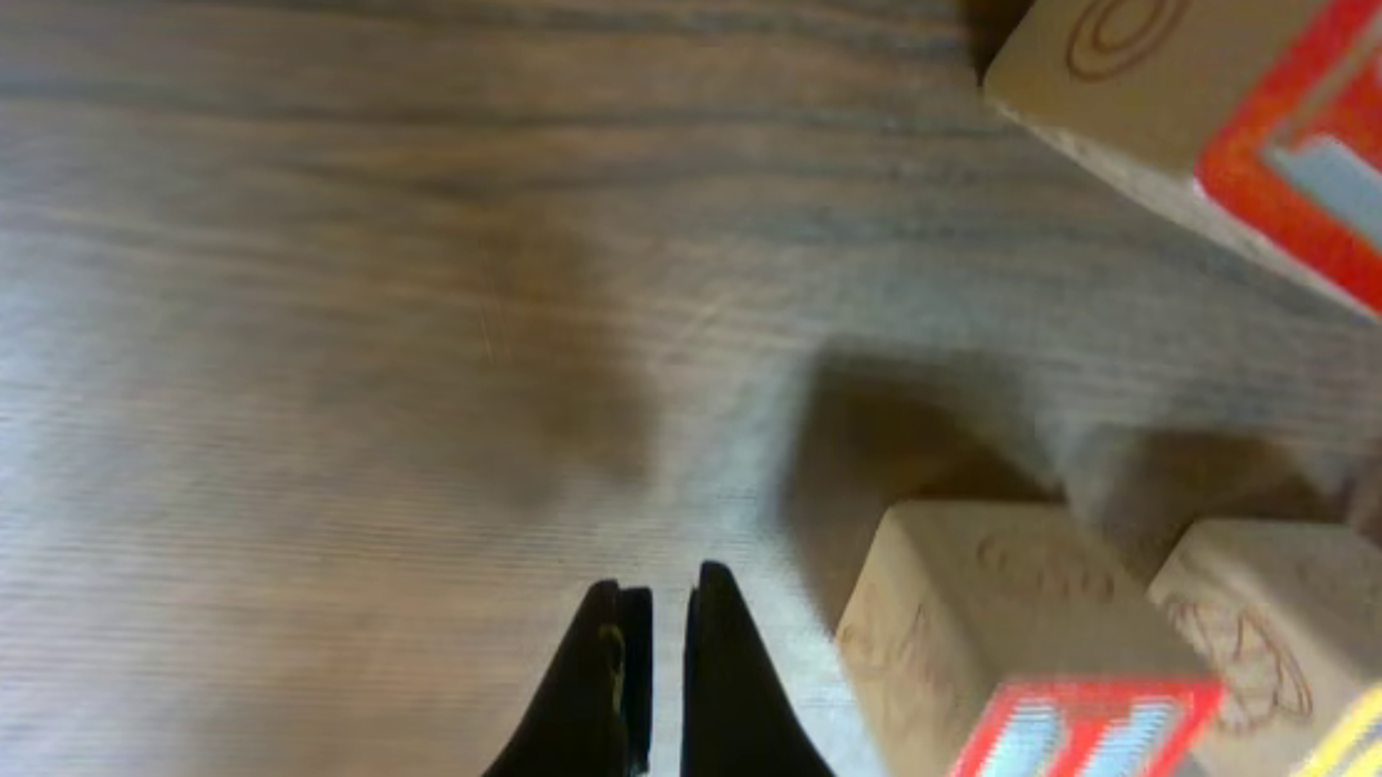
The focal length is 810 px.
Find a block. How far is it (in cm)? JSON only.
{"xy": [1025, 673], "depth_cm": 8.7}
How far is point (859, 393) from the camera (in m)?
0.10
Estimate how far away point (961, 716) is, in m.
0.09
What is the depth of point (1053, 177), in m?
0.09
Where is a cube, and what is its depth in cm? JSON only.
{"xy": [1286, 597], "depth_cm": 10.9}
